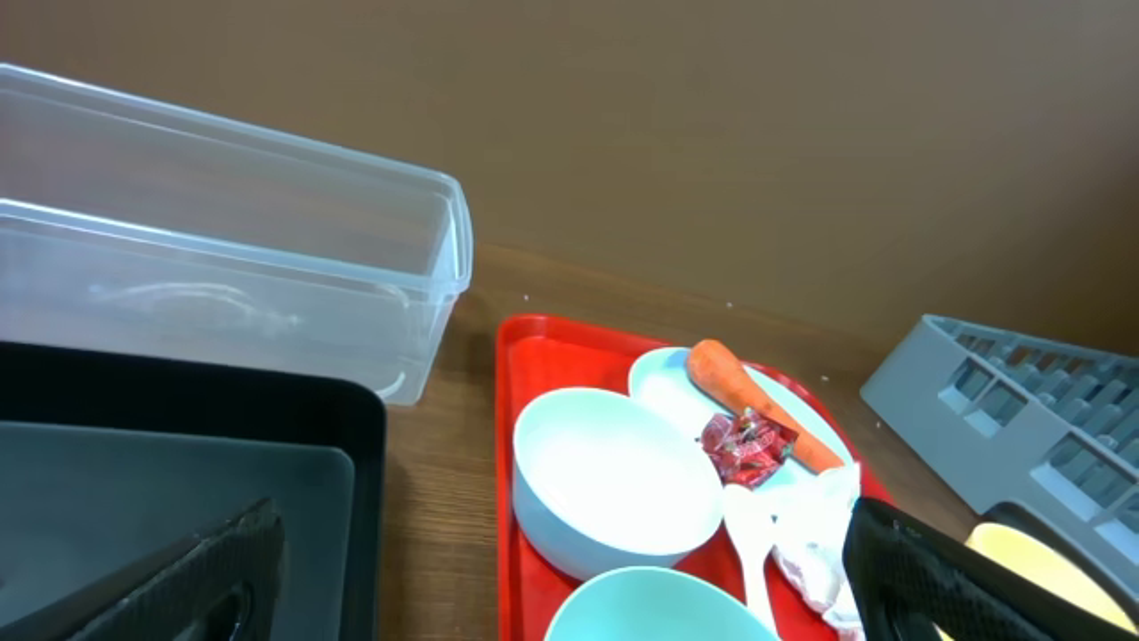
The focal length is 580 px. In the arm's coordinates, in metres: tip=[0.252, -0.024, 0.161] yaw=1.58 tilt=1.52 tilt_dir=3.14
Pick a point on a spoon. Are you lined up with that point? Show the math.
Spoon: at (750, 522)
Spot straight below the gripper: below the picture
Gap right in the picture ≈ 0.160 m
Gap up in the picture ≈ 0.169 m
Picture right, in the arm's axes = (cos(yaw), sin(yaw)) = (cos(1.58), sin(1.58)) = (-0.009, 1.000)
Picture up, in the arm's axes = (-sin(yaw), cos(yaw)) = (-1.000, -0.009)
Move = gap right * picture right + gap up * picture up = 0.160 * (-0.009, 1.000) + 0.169 * (-1.000, -0.009) = (-0.170, 0.158) m
New position = tip + move = (0.252, -0.024) + (-0.170, 0.158) = (0.082, 0.134) m
Distance to move = sqrt((-0.170)^2 + 0.158^2) = 0.232 m
Lined up (within 0.02 m)? 0.232 >= 0.02, so no
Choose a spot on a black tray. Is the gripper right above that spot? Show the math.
Black tray: at (64, 385)
Spot straight below the gripper: below the picture
Gap right in the picture ≈ -0.199 m
Gap up in the picture ≈ 0.153 m
Picture right, in the arm's axes = (cos(yaw), sin(yaw)) = (cos(1.58), sin(1.58)) = (-0.009, 1.000)
Picture up, in the arm's axes = (-sin(yaw), cos(yaw)) = (-1.000, -0.009)
Move = gap right * picture right + gap up * picture up = -0.199 * (-0.009, 1.000) + 0.153 * (-1.000, -0.009) = (-0.151, -0.200) m
New position = tip + move = (0.252, -0.024) + (-0.151, -0.200) = (0.101, -0.224) m
Distance to move = sqrt((-0.151)^2 + (-0.200)^2) = 0.251 m
Lined up (within 0.02 m)? 0.251 >= 0.02, so no
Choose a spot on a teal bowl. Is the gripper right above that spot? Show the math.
Teal bowl: at (634, 604)
Spot straight below the gripper: below the picture
Gap right in the picture ≈ 0.078 m
Gap up in the picture ≈ 0.094 m
Picture right, in the arm's axes = (cos(yaw), sin(yaw)) = (cos(1.58), sin(1.58)) = (-0.009, 1.000)
Picture up, in the arm's axes = (-sin(yaw), cos(yaw)) = (-1.000, -0.009)
Move = gap right * picture right + gap up * picture up = 0.078 * (-0.009, 1.000) + 0.094 * (-1.000, -0.009) = (-0.095, 0.077) m
New position = tip + move = (0.252, -0.024) + (-0.095, 0.077) = (0.157, 0.053) m
Distance to move = sqrt((-0.095)^2 + 0.077^2) = 0.122 m
Lined up (within 0.02 m)? 0.122 >= 0.02, so no
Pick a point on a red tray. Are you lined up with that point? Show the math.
Red tray: at (559, 353)
Spot straight below the gripper: below the picture
Gap right in the picture ≈ 0.049 m
Gap up in the picture ≈ 0.335 m
Picture right, in the arm's axes = (cos(yaw), sin(yaw)) = (cos(1.58), sin(1.58)) = (-0.009, 1.000)
Picture up, in the arm's axes = (-sin(yaw), cos(yaw)) = (-1.000, -0.009)
Move = gap right * picture right + gap up * picture up = 0.049 * (-0.009, 1.000) + 0.335 * (-1.000, -0.009) = (-0.335, 0.046) m
New position = tip + move = (0.252, -0.024) + (-0.335, 0.046) = (-0.083, 0.022) m
Distance to move = sqrt((-0.335)^2 + 0.046^2) = 0.338 m
Lined up (within 0.02 m)? 0.338 >= 0.02, so no
